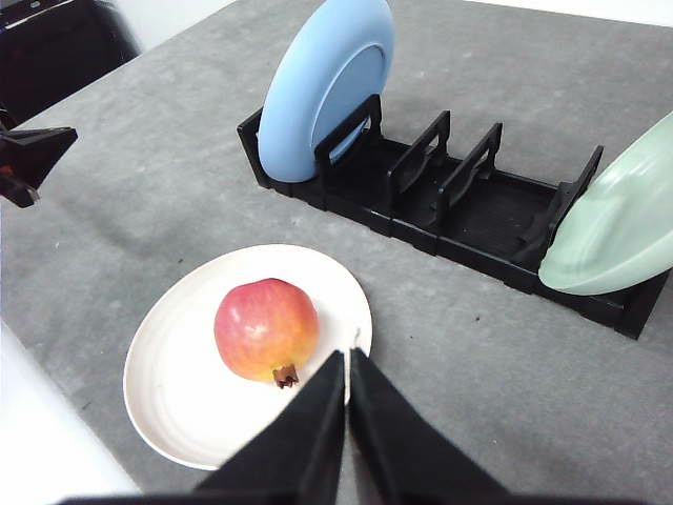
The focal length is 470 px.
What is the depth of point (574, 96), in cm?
56.7
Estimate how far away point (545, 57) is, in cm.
63.3
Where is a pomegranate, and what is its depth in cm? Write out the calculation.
Pixel: (265, 318)
Edges: (216, 313), (315, 346)
Apparent size = √((315 − 216)² + (346 − 313)²) = 104 px
Actual size ≈ 7.9 cm
Distance = focal length × actual size / apparent size = 470 × 7.9 / 104 = 35.7 cm
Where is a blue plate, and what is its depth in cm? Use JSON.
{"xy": [334, 63], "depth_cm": 39.7}
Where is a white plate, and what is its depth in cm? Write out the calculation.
Pixel: (195, 410)
Edges: (132, 419), (348, 271)
Apparent size = √((348 − 132)² + (419 − 271)²) = 262 px
Actual size ≈ 20.3 cm
Distance = focal length × actual size / apparent size = 470 × 20.3 / 262 = 36.4 cm
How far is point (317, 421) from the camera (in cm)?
8.5
